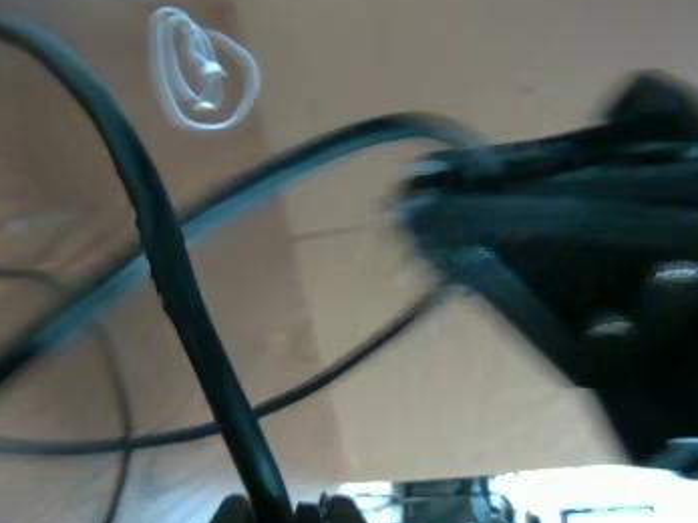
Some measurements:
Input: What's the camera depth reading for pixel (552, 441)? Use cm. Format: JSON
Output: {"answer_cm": 94.1}
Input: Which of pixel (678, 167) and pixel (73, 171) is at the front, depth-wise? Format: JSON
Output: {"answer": "pixel (678, 167)"}
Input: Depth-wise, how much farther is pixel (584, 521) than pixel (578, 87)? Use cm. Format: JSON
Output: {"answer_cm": 179.7}
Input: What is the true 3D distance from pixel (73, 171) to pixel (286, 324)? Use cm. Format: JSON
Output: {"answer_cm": 43.1}
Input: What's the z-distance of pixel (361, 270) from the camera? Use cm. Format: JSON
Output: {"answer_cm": 96.5}
